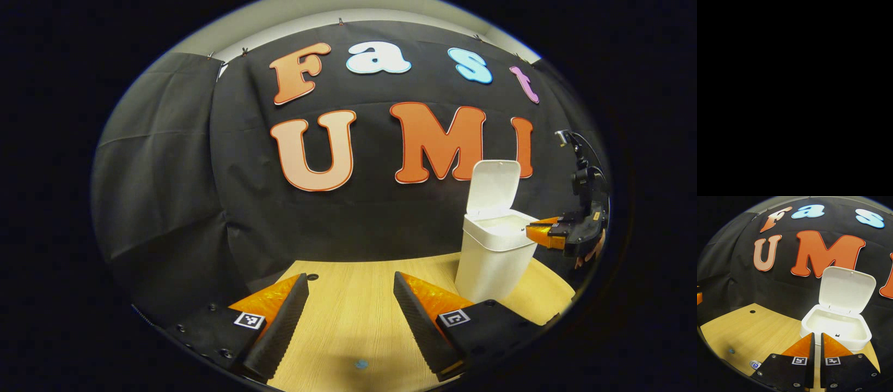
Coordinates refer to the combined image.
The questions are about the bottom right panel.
The estimated depth of the point at 818,257 from the camera is 394 mm.
Seen from the camera, the lid seen at 847,288 lies at a depth of 276 mm.
Seen from the camera, of the point at 779,296 and the point at 792,271 the further one is the point at 779,296.
The point at 809,301 is at a depth of 522 mm.
The point at 832,345 has a depth from the camera of 92 mm.
Measured in 3D, the distance from the point at 792,271 to the lid seen at 847,288 is 324 mm.
Relative to the camera, the point at 797,359 sits at a depth of 63 mm.
